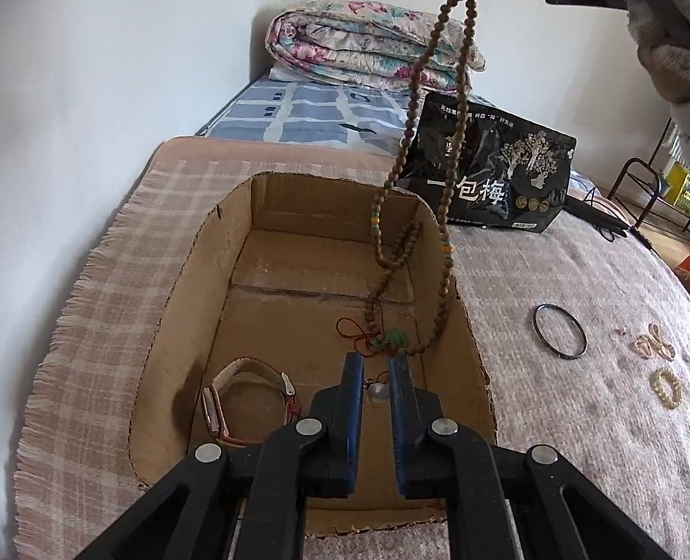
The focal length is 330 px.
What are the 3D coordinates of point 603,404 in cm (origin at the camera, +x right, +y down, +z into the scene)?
(23.5, 11.6, 21.2)

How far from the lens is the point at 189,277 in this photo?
0.188m

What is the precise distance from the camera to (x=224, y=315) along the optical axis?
9.29 inches

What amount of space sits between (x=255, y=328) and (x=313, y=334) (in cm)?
4.4

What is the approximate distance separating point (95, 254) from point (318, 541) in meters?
0.309

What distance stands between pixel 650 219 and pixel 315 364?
2.551m

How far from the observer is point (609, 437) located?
0.188 m

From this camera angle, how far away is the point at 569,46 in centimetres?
109.3

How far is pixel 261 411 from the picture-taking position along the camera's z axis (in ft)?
0.617

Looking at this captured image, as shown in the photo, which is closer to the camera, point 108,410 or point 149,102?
point 108,410

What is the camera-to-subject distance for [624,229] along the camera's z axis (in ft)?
1.504

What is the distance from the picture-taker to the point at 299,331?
0.237 meters

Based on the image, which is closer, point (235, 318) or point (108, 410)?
point (108, 410)

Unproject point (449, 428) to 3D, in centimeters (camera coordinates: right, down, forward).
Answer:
(2.6, 3.8, 7.4)

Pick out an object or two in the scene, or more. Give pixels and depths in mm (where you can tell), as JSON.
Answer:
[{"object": "pale strap", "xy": [246, 397], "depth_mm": 192}, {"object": "green pendant", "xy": [393, 340], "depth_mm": 240}, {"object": "black ring bangle", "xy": [559, 330]}, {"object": "long brown bead necklace", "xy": [388, 183]}, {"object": "small pale bead bracelet", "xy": [666, 387]}, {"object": "black snack bag", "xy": [493, 180], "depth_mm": 349}]

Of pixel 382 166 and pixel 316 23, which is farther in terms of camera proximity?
pixel 316 23

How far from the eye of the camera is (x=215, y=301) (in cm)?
22.8

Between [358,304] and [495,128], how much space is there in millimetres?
253
